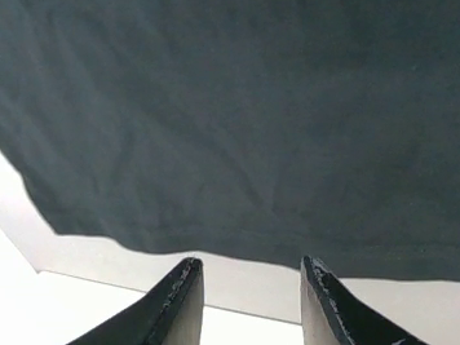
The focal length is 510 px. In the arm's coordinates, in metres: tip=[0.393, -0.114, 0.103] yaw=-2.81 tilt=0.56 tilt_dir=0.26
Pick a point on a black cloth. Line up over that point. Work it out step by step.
Black cloth: pixel (393, 88)
Where the gripper would land: (360, 124)
Error right in the picture ~ 0.010 m
Error up in the picture ~ 0.019 m
Picture right, in the arm's axes = (cos(yaw), sin(yaw)) = (cos(-2.81), sin(-2.81)) = (-0.946, -0.326)
Picture up, in the arm's axes = (-sin(yaw), cos(yaw)) = (0.326, -0.946)
Move = error right * picture right + error up * picture up = 0.010 * (-0.946, -0.326) + 0.019 * (0.326, -0.946) = (-0.003, -0.021) m
New position = tip + move = (0.393, -0.114) + (-0.003, -0.021) = (0.390, -0.135) m
Length of the move = sqrt((-0.003)**2 + (-0.021)**2) = 0.021 m
Lined up already (within 0.02 m)? 0.021 >= 0.02, so no
